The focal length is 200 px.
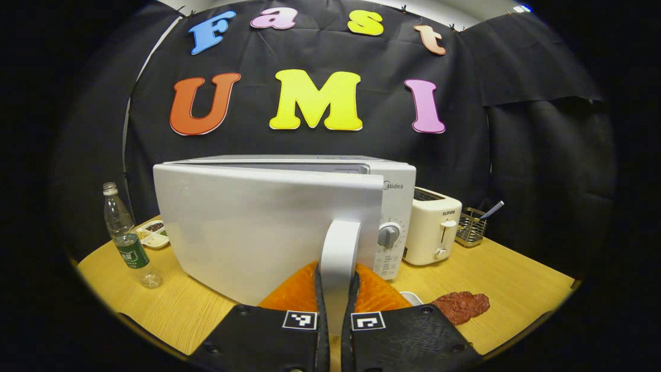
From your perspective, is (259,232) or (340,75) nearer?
(259,232)

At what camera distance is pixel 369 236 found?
13.0 cm

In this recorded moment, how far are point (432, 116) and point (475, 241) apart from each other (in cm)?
59.5

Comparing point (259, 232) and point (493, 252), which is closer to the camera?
point (259, 232)

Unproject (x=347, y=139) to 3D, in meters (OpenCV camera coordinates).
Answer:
(0.060, -0.194, 0.676)

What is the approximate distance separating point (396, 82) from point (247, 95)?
61.6cm

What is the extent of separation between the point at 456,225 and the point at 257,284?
34.9cm

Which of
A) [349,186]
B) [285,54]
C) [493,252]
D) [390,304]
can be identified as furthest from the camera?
[285,54]

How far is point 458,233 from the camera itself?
0.405m

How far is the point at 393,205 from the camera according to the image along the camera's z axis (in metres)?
0.245

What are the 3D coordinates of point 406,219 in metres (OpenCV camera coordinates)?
(0.108, 0.055, 0.255)

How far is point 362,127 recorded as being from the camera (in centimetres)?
68.0

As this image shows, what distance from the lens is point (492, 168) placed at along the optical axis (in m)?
0.684

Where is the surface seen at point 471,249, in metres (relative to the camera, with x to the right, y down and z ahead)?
(0.353, 0.187, 0.363)

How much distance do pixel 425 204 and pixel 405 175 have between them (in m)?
0.114

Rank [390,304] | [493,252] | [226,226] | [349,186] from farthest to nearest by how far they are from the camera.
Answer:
1. [493,252]
2. [226,226]
3. [349,186]
4. [390,304]

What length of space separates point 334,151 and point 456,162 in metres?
0.539

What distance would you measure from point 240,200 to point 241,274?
9.2cm

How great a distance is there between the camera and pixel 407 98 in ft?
2.238

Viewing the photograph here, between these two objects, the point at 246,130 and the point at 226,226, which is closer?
the point at 226,226

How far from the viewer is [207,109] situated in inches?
21.64

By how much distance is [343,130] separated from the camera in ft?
2.208

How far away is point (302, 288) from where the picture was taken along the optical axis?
3.67 inches
